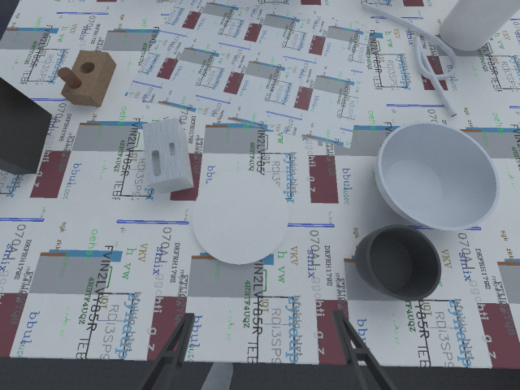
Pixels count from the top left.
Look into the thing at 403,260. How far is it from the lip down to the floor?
3.1 centimeters
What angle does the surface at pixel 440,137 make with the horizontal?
68 degrees
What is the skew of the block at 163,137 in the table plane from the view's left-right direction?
77 degrees
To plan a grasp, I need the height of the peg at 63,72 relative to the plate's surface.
1.8 centimeters
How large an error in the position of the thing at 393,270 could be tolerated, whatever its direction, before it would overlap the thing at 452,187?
0.6 centimeters
